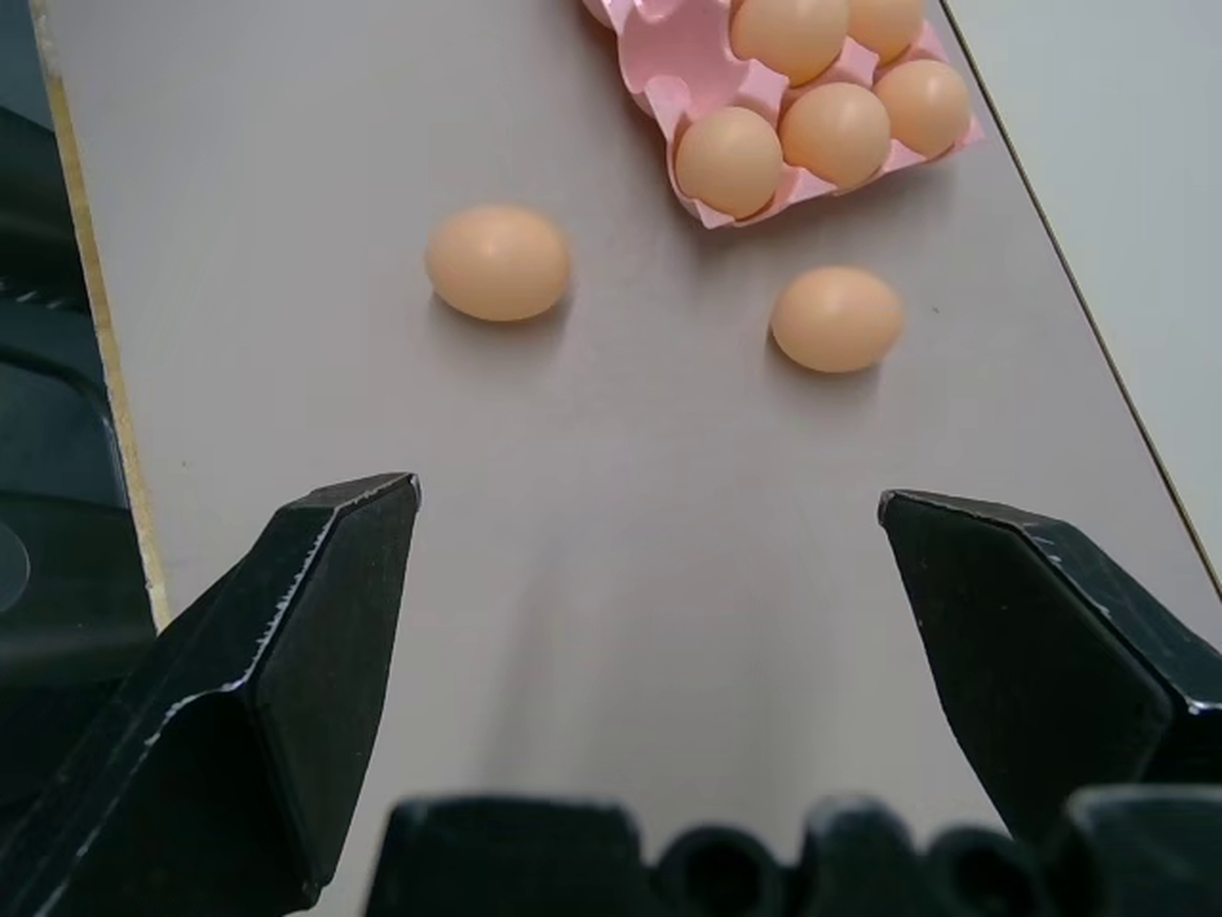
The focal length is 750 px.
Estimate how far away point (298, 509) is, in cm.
7.6
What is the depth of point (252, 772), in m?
0.06
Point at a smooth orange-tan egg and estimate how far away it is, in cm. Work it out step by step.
Location: (837, 128)
Opposite edges: (791, 108), (887, 154)
Apparent size = √((887 - 791)² + (154 - 108)²) = 106 px
Real size ≈ 4.0 cm
Depth = focal length · real size / apparent size = 750 · 4.0 / 106 = 28.3 cm
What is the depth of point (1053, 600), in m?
0.07
